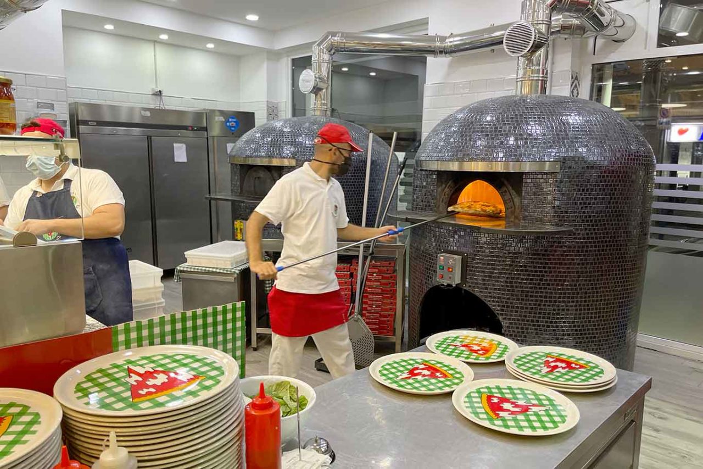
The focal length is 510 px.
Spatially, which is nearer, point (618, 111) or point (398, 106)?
point (618, 111)

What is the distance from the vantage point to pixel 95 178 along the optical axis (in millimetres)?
2254

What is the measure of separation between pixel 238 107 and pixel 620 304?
5.37m

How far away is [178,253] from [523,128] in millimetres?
4425

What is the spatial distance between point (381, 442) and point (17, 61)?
4881 mm

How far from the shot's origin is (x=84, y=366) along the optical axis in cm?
95

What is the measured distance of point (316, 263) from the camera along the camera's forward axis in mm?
2449

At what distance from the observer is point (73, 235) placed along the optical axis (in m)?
1.12

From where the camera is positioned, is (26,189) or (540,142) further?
(540,142)

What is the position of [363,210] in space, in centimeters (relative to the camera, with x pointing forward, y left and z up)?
(364, -8, 17)

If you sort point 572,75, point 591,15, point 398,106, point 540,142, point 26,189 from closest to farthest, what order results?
point 26,189 < point 540,142 < point 591,15 < point 572,75 < point 398,106

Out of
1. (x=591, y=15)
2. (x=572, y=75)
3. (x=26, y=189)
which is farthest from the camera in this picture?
(x=572, y=75)

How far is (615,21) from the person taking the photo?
348 cm

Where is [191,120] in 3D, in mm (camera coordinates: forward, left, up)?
(5852, 1823, 1301)

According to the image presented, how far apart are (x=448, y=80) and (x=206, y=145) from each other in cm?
299

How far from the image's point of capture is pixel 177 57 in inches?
242

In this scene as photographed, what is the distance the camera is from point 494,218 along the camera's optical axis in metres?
2.98

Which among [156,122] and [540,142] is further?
[156,122]

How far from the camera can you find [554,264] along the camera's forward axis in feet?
8.95

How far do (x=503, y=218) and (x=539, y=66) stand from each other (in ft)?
3.09

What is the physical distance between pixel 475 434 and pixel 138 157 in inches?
203

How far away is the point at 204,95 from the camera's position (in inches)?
254

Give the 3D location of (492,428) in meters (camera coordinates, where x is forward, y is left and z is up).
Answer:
(1.23, -0.34, -0.46)
